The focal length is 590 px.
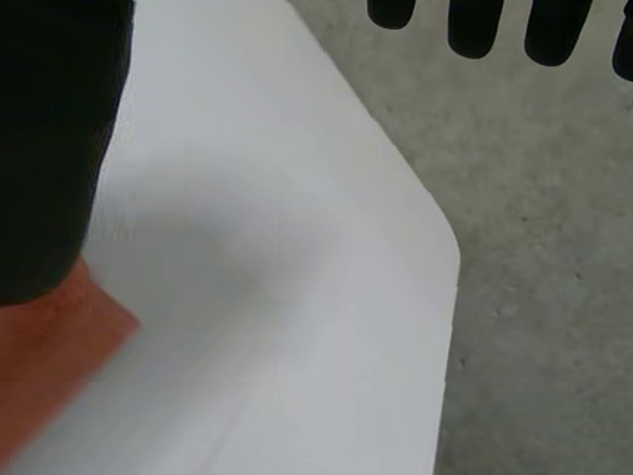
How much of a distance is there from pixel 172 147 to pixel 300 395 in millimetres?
137

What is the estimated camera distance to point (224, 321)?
0.850 ft

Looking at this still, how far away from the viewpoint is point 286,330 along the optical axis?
0.290 m

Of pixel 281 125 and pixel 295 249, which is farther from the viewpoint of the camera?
pixel 281 125

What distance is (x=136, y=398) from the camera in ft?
0.675

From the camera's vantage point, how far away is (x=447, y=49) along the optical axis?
0.543m

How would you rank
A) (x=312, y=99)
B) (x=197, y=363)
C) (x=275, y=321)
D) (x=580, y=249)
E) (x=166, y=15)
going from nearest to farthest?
(x=197, y=363) < (x=275, y=321) < (x=166, y=15) < (x=312, y=99) < (x=580, y=249)

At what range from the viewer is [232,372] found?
0.809ft

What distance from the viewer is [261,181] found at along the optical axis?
34.8 centimetres

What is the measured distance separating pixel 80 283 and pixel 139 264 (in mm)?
32

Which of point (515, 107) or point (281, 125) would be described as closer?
point (281, 125)

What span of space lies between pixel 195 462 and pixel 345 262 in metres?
0.188

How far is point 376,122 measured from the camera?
59.1 centimetres

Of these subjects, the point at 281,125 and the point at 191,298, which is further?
the point at 281,125

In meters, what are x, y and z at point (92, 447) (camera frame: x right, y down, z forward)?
(-0.070, 0.066, 0.186)

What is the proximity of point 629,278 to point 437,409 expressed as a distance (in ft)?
1.121

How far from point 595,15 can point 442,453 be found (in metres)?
0.561

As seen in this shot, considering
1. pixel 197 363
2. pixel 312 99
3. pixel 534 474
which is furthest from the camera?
pixel 534 474

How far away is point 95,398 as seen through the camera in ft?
0.639

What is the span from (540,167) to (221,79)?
1.115 feet

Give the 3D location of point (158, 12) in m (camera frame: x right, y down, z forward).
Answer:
(-0.093, -0.133, 0.358)

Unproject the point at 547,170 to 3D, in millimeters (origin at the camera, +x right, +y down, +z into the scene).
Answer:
(230, -66, 563)

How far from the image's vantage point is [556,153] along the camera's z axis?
55.3 centimetres
